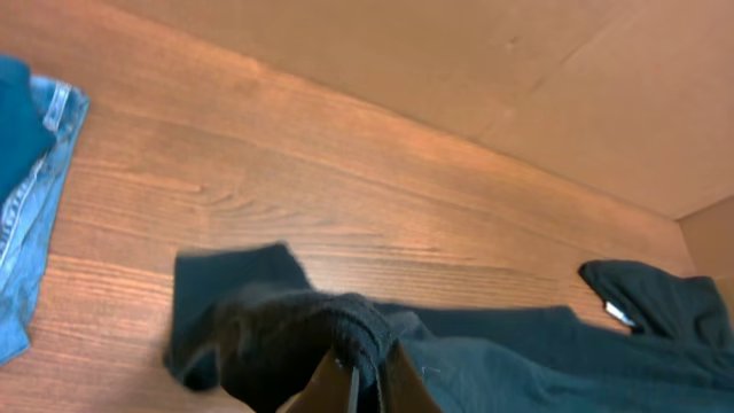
Question: Tell me which of the spot at pixel (476, 232) and the spot at pixel (446, 322) is more distant from the lens.
Answer: The spot at pixel (476, 232)

Question: Camera-to-spot at pixel (240, 142) range? Answer in cm. No need to be exact.
Answer: 54 centimetres

Question: Give the depth of the spot at pixel (670, 365) relative to the camera. Answer in cm. No need to be exact.
Answer: 69 centimetres

Question: How far into the scene is the spot at pixel (654, 306), counting from the camera? Answer in cm. No need to be exact.
Answer: 74 centimetres

Question: Between the spot at pixel (213, 18) and the spot at pixel (286, 124), what's the distance? Answer in cm. No need to be exact.
Answer: 19 centimetres

